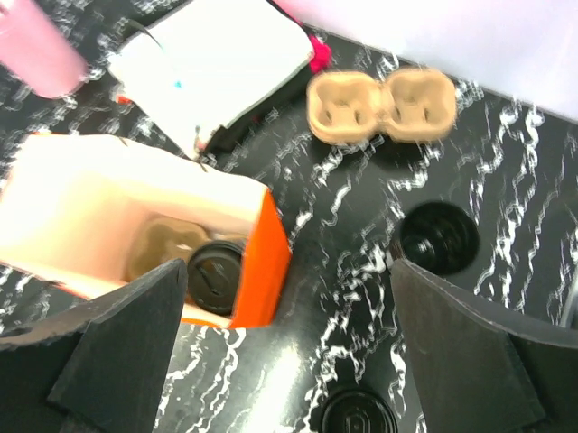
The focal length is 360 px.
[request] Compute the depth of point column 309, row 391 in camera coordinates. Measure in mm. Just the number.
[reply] 473
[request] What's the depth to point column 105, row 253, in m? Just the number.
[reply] 0.436
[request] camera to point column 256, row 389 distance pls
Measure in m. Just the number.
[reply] 0.477
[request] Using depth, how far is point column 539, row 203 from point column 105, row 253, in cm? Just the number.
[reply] 61.9
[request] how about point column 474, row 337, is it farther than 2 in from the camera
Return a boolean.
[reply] True
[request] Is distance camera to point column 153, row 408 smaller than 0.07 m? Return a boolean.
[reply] False
